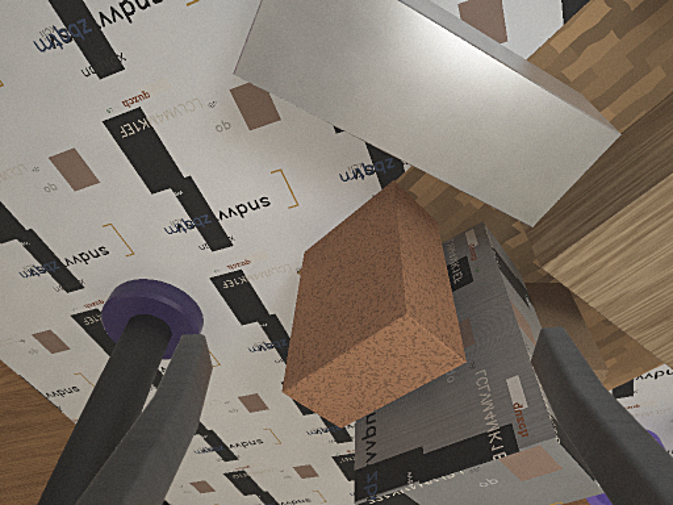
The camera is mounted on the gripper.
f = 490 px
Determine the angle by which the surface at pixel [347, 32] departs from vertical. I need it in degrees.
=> 90
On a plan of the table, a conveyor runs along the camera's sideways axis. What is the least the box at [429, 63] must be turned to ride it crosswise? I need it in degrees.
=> 66
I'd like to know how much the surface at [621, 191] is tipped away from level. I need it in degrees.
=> 90
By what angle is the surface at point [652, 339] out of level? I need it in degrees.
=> 0
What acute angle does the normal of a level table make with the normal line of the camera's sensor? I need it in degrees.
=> 38
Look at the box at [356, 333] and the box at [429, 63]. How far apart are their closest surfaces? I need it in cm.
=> 4
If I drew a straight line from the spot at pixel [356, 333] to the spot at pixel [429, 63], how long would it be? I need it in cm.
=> 15
